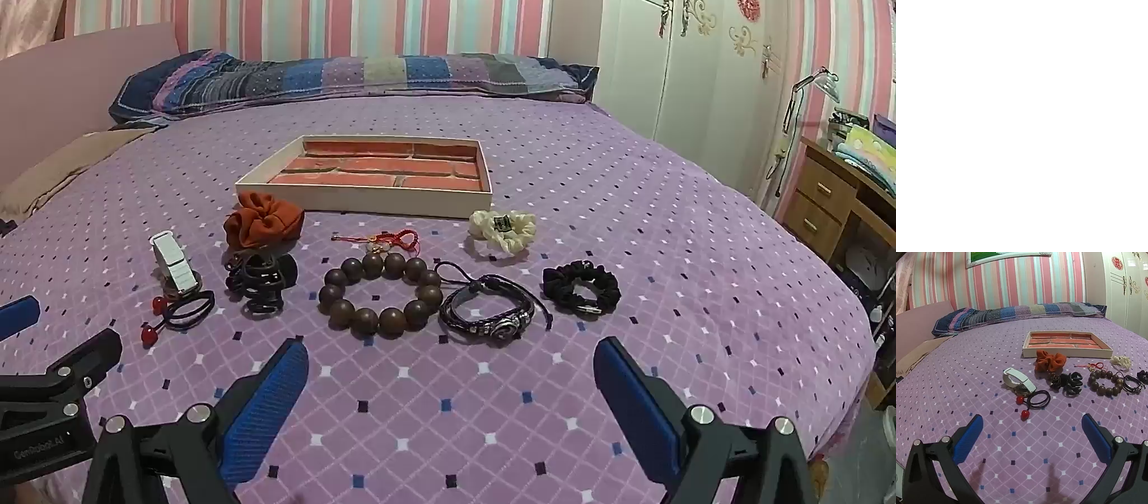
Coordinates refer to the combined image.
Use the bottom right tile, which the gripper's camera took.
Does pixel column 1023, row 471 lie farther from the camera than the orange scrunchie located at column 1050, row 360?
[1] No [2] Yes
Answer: [1] No
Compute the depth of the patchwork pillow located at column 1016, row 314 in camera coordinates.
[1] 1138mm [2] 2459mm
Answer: [1] 1138mm
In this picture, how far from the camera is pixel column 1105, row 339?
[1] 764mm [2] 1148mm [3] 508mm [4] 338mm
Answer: [3] 508mm
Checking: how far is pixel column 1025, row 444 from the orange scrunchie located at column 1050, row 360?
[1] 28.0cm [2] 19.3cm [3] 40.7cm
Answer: [2] 19.3cm
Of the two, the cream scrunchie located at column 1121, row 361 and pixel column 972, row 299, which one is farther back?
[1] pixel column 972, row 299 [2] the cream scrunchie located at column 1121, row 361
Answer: [1] pixel column 972, row 299
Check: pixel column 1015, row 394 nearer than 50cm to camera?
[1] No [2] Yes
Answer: [2] Yes
